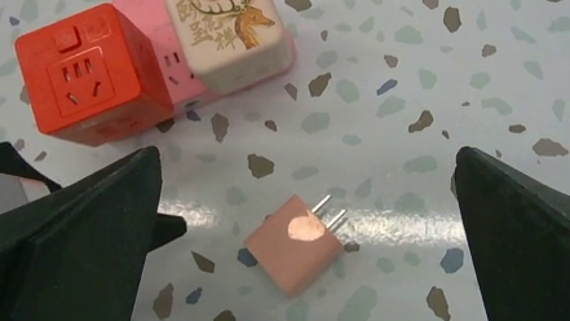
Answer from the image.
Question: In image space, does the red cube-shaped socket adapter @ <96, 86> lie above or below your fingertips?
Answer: In the shot, the red cube-shaped socket adapter @ <96, 86> is above the fingertips.

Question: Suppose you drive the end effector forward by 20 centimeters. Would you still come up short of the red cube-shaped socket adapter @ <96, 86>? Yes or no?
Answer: no

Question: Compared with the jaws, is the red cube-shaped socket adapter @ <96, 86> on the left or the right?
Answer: It's left for the red cube-shaped socket adapter @ <96, 86>.

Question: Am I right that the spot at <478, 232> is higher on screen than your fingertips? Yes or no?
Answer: No.

